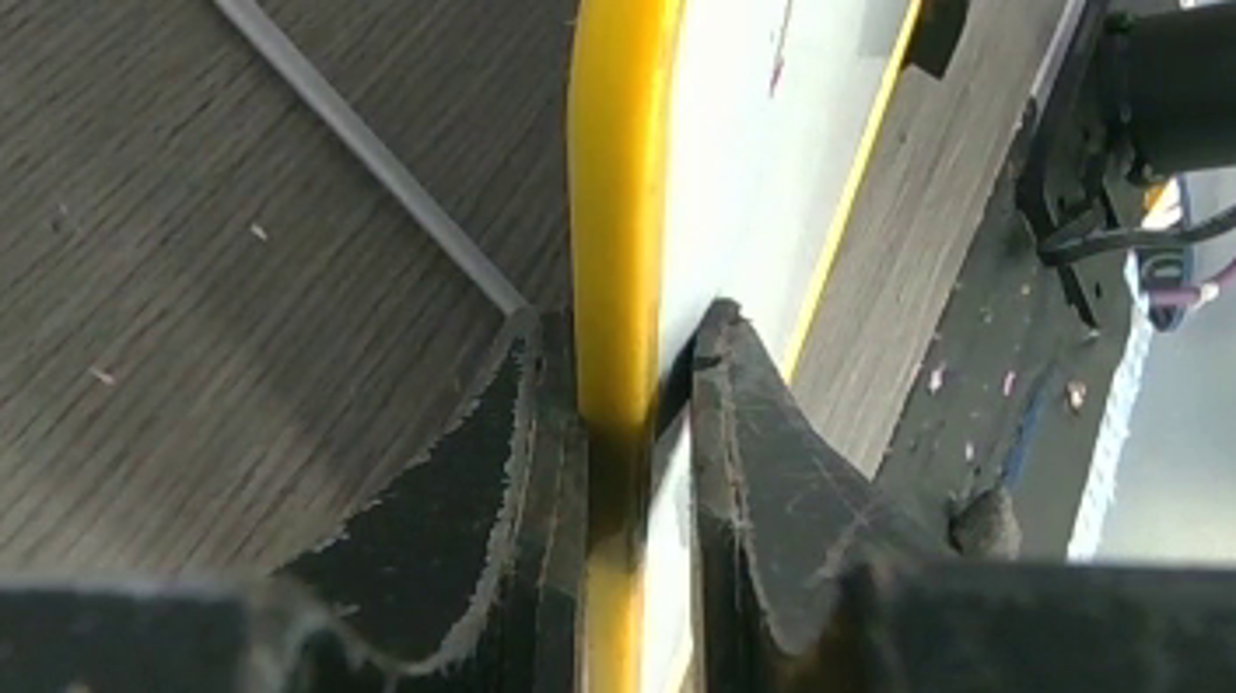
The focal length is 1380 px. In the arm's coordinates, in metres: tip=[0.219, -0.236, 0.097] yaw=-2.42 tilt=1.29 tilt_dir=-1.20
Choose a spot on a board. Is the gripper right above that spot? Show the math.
Board: at (677, 43)
Spot straight below the gripper: (176, 390)
Gap right in the image ≈ -0.047 m (measured in the arm's xy plane; from this camera angle, the point appears right of the landing spot)
Gap up in the image ≈ 0.012 m
Image right, in the arm's axes = (cos(yaw), sin(yaw)) = (cos(-2.42), sin(-2.42)) = (-0.751, -0.661)
Image up, in the arm's axes = (-sin(yaw), cos(yaw)) = (0.661, -0.751)
Move = gap right * image right + gap up * image up = -0.047 * (-0.751, -0.661) + 0.012 * (0.661, -0.751) = (0.043, 0.022) m
Target = tip + move = (0.219, -0.236) + (0.043, 0.022) = (0.262, -0.214) m
Length of the move = sqrt(0.043^2 + 0.022^2) = 0.048 m
Lined up (within 0.02 m)? 0.048 >= 0.02, so no
